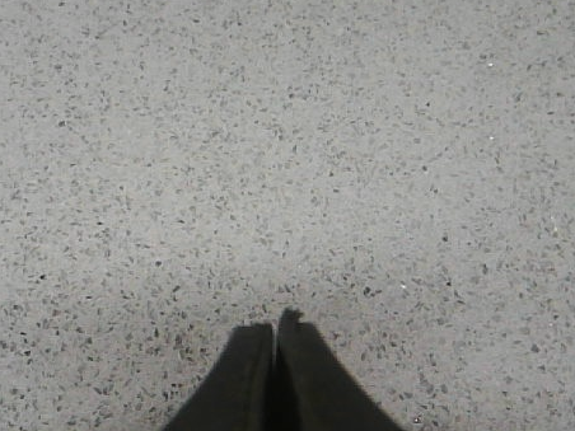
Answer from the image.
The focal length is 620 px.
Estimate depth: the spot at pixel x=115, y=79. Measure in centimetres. 28.6 cm.
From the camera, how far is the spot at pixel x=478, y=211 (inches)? 10.6 in.
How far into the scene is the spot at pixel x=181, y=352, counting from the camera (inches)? 9.5 in.
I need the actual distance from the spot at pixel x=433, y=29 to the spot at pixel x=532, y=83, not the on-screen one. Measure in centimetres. 5.2 cm.
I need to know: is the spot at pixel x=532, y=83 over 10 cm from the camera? Yep.
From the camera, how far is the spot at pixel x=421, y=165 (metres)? 0.276 m.
